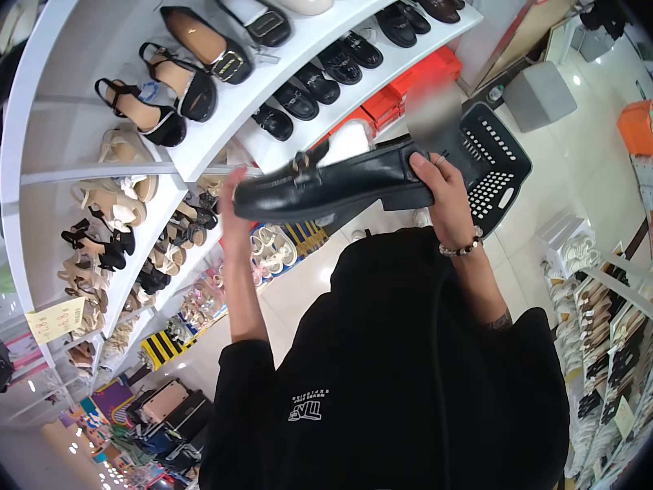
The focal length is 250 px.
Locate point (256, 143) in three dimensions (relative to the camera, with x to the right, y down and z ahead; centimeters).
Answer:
(-24.2, -35.7, 80.6)

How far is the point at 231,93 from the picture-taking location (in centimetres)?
39.3

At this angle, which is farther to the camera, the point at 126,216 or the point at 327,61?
the point at 327,61

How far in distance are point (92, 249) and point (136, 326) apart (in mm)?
978

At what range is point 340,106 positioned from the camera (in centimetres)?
72.4

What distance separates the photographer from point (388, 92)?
0.902m

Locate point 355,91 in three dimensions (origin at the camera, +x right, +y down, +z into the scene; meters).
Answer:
(0.097, -0.491, 0.695)

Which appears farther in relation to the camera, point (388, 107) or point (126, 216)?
point (388, 107)

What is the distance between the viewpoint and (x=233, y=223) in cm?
37.8

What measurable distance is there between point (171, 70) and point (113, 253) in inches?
20.77

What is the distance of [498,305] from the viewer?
0.301m

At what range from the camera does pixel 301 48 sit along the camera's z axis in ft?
1.119

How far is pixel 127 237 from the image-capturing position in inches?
20.75

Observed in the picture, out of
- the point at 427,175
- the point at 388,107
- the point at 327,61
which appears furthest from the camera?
the point at 388,107

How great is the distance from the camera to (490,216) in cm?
83.6

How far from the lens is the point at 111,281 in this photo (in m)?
0.656

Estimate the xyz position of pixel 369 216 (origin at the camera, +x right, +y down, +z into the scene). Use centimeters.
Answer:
(25.4, -16.5, 146.0)

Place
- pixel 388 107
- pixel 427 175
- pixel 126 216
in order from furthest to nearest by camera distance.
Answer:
pixel 388 107, pixel 126 216, pixel 427 175

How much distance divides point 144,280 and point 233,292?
0.930 metres

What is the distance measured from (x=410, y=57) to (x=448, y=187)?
653 mm

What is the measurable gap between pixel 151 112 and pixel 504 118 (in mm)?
1676

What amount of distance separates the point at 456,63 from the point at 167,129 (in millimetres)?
1277
